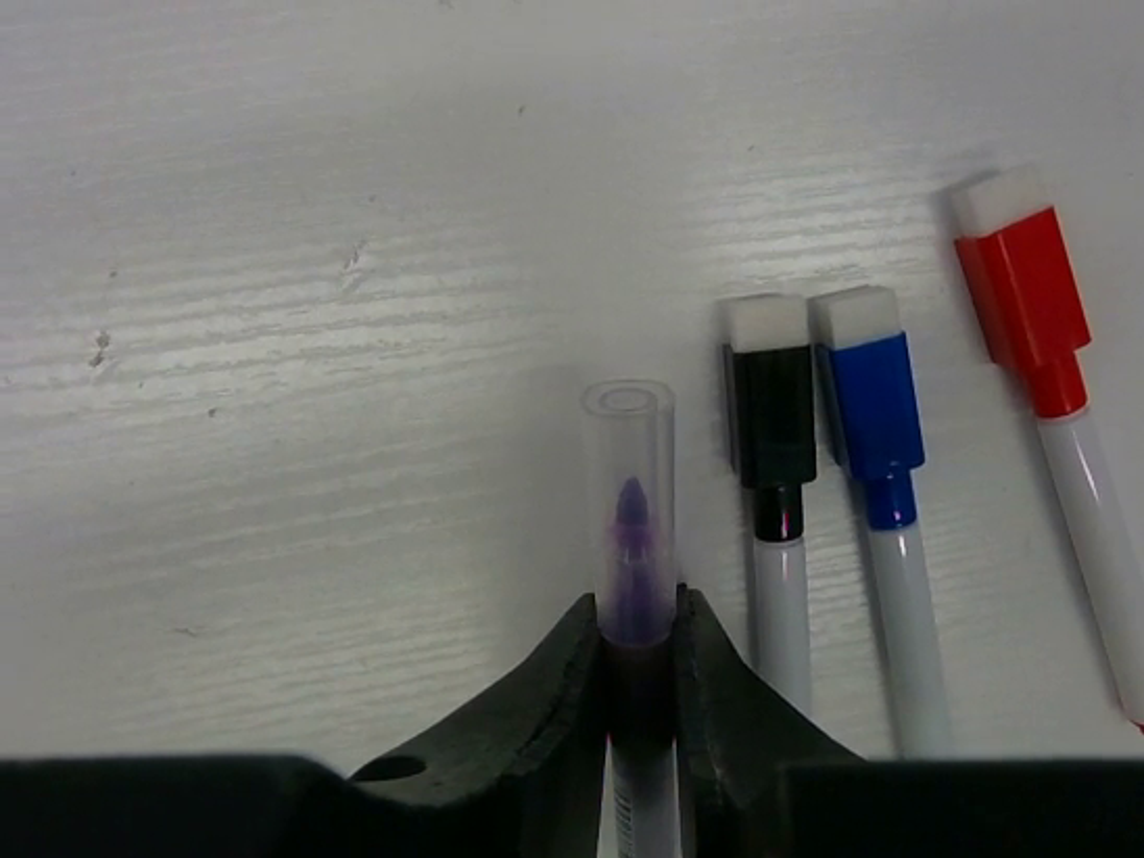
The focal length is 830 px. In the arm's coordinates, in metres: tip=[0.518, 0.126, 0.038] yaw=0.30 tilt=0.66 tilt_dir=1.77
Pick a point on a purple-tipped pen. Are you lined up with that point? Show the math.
Purple-tipped pen: at (633, 543)
Where the gripper would land, going straight down: (643, 609)
Error right in the image ≈ -0.002 m
Error up in the image ≈ 0.016 m
Image right, in the arm's axes = (cos(yaw), sin(yaw)) = (cos(0.30), sin(0.30)) = (0.955, 0.296)
Image up, in the arm's axes = (-sin(yaw), cos(yaw)) = (-0.296, 0.955)
Move = error right · image right + error up · image up = -0.002 · (0.955, 0.296) + 0.016 · (-0.296, 0.955) = (-0.007, 0.015) m
New position = tip + move = (0.518, 0.126) + (-0.007, 0.015) = (0.511, 0.141) m
Distance to move = √((-0.007)² + 0.015²) = 0.017 m
Lined up (within 0.02 m)? 0.017 < 0.02, so yes
